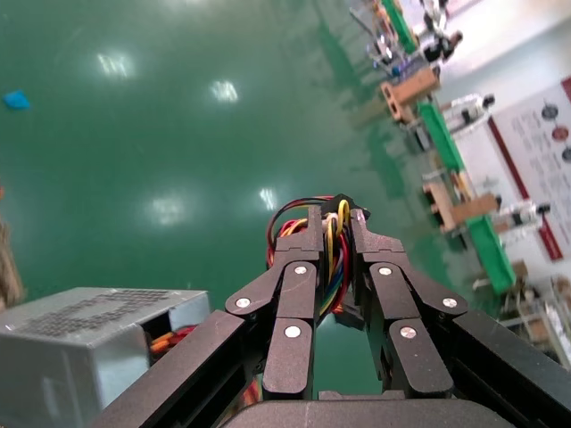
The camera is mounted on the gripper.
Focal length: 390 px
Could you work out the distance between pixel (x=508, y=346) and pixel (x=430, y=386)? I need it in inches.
The distance is about 0.9in.
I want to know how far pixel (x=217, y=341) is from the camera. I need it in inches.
Roughly 3.5in from the viewpoint.
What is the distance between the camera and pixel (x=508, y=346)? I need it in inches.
The depth is 3.2in.
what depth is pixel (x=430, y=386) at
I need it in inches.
It's 2.8in away.
